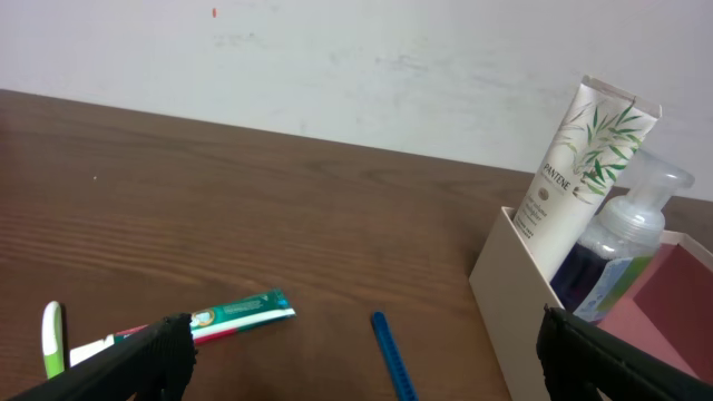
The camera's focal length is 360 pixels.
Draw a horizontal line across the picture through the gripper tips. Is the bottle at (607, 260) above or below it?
above

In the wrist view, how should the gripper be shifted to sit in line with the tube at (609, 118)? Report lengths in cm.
right: 16.4 cm / up: 1.8 cm

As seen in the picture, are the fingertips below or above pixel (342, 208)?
below

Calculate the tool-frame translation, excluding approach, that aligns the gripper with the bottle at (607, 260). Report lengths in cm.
right: 19.4 cm / down: 9.2 cm

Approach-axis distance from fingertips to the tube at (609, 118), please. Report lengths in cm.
16.5 cm

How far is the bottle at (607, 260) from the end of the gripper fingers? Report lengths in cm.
26.8 cm

